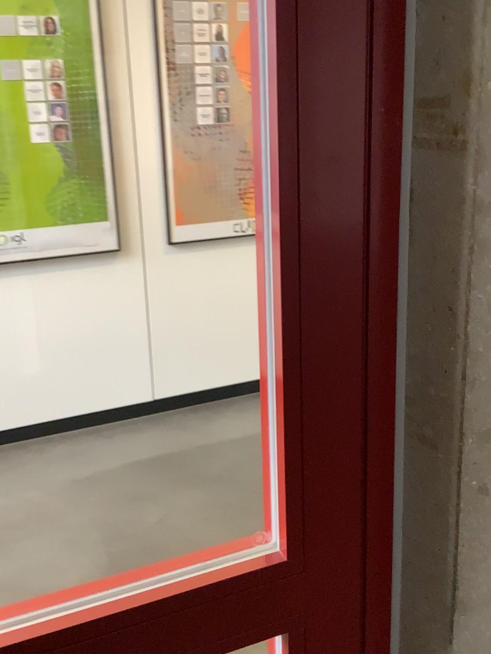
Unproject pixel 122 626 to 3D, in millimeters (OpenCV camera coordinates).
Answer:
(-121, 294, 760)

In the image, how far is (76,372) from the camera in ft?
11.6

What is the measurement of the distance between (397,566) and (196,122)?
2.81m

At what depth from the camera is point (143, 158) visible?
3334mm

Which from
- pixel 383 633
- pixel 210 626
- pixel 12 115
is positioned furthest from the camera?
pixel 12 115

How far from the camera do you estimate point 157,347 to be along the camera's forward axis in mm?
3654

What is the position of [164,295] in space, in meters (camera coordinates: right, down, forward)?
(-0.38, -0.15, 3.58)

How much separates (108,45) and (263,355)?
2734 mm

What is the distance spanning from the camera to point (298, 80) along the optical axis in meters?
0.65

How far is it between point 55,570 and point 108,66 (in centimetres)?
201

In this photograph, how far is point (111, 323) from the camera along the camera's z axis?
11.6ft

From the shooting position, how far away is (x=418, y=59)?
0.69 meters

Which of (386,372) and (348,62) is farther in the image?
(386,372)

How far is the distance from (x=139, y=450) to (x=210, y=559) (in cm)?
266

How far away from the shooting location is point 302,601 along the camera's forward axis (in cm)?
84

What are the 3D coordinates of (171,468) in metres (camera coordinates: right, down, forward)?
(-0.32, 0.60, 3.27)

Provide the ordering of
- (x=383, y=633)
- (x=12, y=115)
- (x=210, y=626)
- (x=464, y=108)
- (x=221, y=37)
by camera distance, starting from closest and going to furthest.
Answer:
(x=464, y=108) < (x=210, y=626) < (x=383, y=633) < (x=12, y=115) < (x=221, y=37)

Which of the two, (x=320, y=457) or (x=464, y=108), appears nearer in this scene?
(x=464, y=108)

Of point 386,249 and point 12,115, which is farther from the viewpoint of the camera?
point 12,115

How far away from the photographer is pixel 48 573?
2574 millimetres

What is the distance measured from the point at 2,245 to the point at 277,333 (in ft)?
8.90

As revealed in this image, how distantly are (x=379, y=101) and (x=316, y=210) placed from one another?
0.12 meters

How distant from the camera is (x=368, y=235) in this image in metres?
0.74
